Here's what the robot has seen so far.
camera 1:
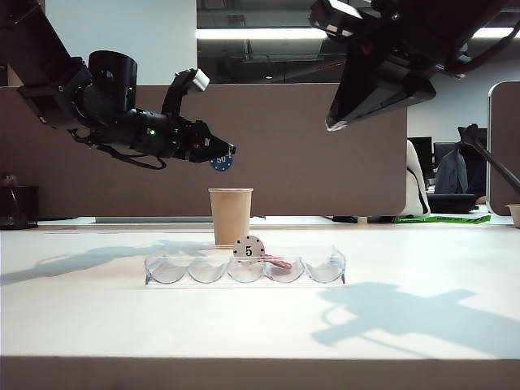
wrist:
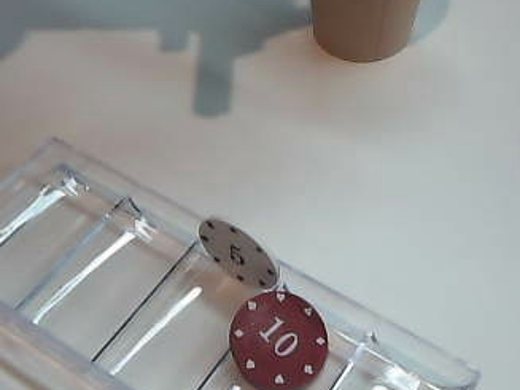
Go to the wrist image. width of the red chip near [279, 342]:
3.9 centimeters
